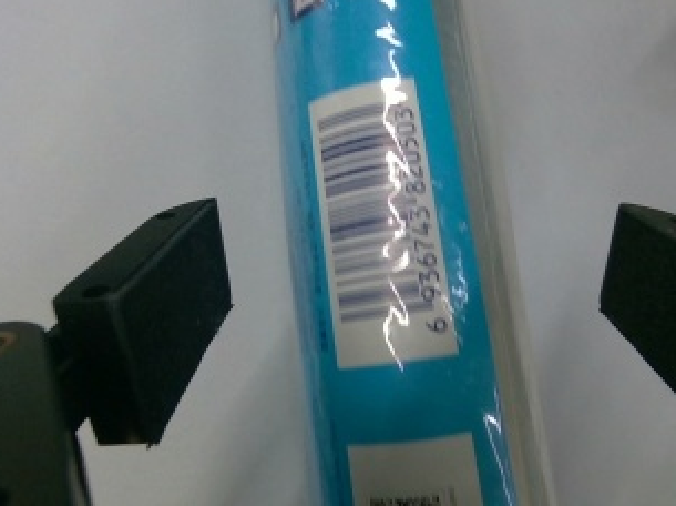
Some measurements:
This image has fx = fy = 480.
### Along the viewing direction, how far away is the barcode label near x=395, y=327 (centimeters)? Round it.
Close to 10 cm.

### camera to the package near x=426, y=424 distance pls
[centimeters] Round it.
Looks like 9 cm.

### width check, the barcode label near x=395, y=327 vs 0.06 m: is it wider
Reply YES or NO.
NO

